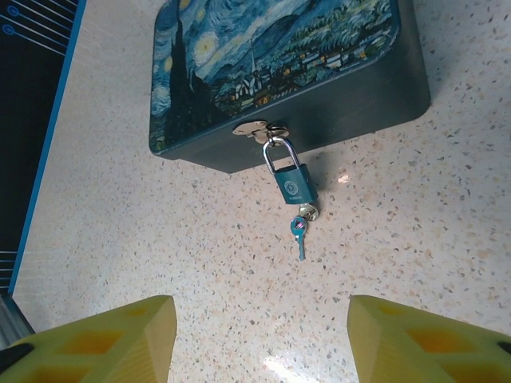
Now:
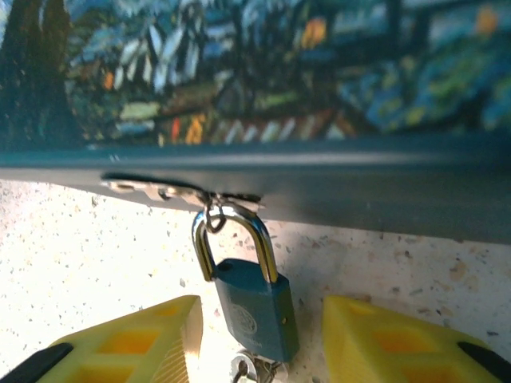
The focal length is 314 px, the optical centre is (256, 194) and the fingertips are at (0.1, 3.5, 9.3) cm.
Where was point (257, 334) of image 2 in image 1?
[298, 192]
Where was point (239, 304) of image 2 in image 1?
[288, 180]
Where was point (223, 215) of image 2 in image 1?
[274, 139]
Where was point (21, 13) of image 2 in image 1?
[178, 88]
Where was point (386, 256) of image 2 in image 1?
[348, 150]
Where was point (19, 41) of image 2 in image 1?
[182, 98]
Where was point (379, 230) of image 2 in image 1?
[343, 140]
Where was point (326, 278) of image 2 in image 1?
[326, 169]
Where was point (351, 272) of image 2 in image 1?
[335, 162]
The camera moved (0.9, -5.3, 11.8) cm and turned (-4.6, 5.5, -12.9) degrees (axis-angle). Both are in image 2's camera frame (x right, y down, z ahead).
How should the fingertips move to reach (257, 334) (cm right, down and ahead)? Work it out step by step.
Match in image 1: (298, 192)
Lens distortion: small
Corrected for the turn = (298, 192) rotated by (4.6, -5.5, 12.9) degrees = (270, 173)
Shift in y = 173 - 334 = -161 px
Pixels from centre = 173 - 194 = -21 px
Depth = (focal length * move down - pixels from centre * move ahead) / shift = (314 * (-5.3) - (-21) * 11.8) / (-161) = (-1664.2 - (-247.8)) / (-161) = -1416.4 / (-161) = 8.8 cm
Right of the camera = (x - centre x) * depth / focal length = (257 - 256) * 8.8 / 314 = 0.0 cm
Down from the camera = (y - centre y) * depth / focal length = (334 - 194) * 8.8 / 314 = 3.9 cm
From the fingertips = (right, down, depth) - fingertips = (0.0, 3.9, 8.8) - (0.1, 3.5, 9.3) = (-0.1, 0.4, -0.5) cm
If I closed now, would that point be between the fingertips? yes
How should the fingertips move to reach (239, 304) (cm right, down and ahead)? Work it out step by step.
Match in image 1: (288, 180)
Lens distortion: small
Corrected for the turn = (288, 180) rotated by (4.6, -5.5, 12.9) degrees = (263, 159)
Shift in y = 159 - 304 = -145 px
Pixels from centre = 159 - 194 = -35 px
Depth = (focal length * move down - pixels from centre * move ahead) / shift = (314 * (-5.3) - (-35) * 11.8) / (-145) = (-1664.2 - (-413)) / (-145) = -1251.2 / (-145) = 8.6 cm
Right of the camera = (x - centre x) * depth / focal length = (239 - 256) * 8.6 / 314 = -0.5 cm
Down from the camera = (y - centre y) * depth / focal length = (304 - 194) * 8.6 / 314 = 3.0 cm
From the fingertips = (right, down, depth) - fingertips = (-0.5, 3.0, 8.6) - (0.1, 3.5, 9.3) = (-0.6, -0.5, -0.7) cm
If I closed now, would that point be between the fingertips? yes
